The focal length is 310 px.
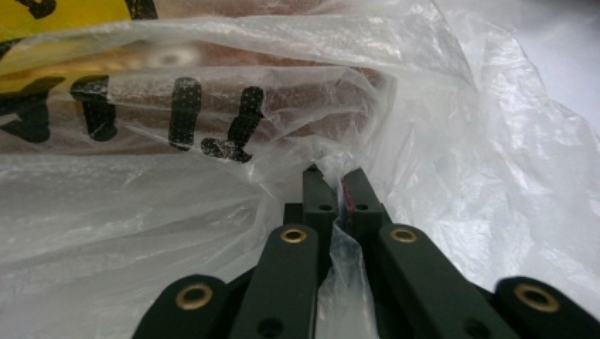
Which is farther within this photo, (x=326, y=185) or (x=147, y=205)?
(x=147, y=205)

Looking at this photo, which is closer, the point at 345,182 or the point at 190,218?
the point at 345,182

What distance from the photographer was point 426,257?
2.56 inches

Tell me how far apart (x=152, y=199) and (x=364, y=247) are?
4.11 inches

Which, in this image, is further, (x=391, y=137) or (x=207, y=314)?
(x=391, y=137)

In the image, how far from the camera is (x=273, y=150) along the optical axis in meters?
0.140

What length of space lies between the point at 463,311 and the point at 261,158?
0.106 m

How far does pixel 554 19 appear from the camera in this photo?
0.763 feet

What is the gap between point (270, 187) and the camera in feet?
0.451

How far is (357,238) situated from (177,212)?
92mm

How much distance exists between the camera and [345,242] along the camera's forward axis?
81 mm

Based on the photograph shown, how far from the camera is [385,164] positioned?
0.148 meters

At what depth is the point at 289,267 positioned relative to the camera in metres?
0.062

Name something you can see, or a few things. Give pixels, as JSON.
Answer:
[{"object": "film", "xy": [340, 239]}]

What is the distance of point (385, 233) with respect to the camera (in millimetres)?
74

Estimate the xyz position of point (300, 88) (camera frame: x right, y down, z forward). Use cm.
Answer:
(0.0, -3.9, 14.6)

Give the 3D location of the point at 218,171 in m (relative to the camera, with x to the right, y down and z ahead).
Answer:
(-0.039, 0.001, 0.149)

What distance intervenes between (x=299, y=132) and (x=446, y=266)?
9.2 centimetres
